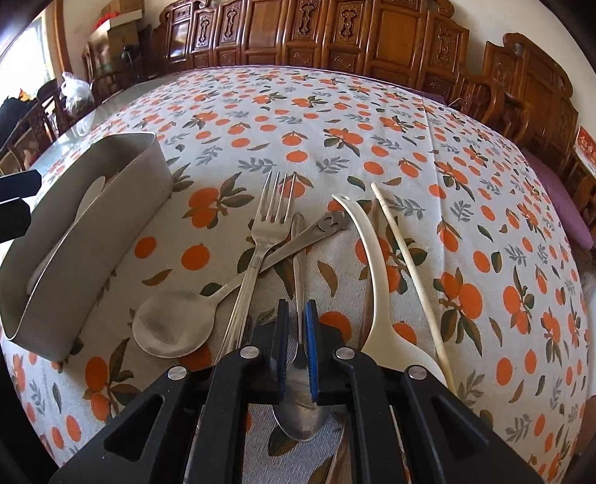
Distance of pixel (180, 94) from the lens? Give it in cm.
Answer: Pixel (180, 94) sits about 39.5 centimeters away.
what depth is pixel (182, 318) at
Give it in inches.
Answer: Its depth is about 4.7 inches.
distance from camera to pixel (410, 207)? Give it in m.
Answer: The camera is 0.184 meters from pixel (410, 207).
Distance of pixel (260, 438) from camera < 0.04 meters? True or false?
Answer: false
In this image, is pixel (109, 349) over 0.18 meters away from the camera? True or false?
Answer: false
